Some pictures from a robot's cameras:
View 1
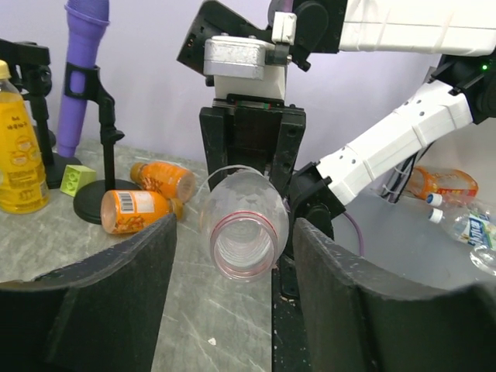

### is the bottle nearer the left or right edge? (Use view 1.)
Left

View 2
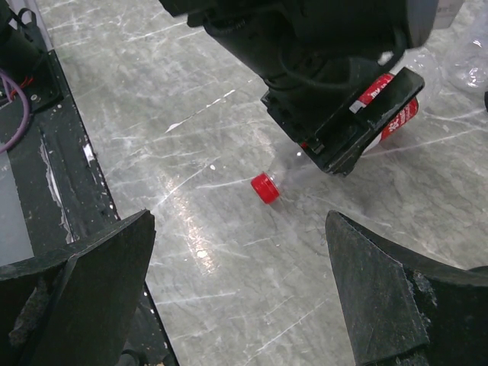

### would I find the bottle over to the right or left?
Right

